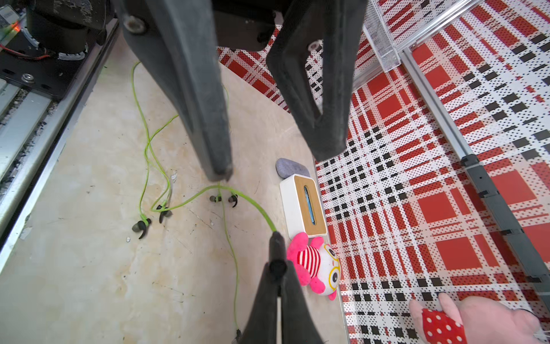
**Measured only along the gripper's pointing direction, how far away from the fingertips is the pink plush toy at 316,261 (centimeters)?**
28.5 centimeters

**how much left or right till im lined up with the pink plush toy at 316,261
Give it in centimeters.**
9.8 centimeters to the right

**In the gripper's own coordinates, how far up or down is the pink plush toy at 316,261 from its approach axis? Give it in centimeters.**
33.2 centimeters down

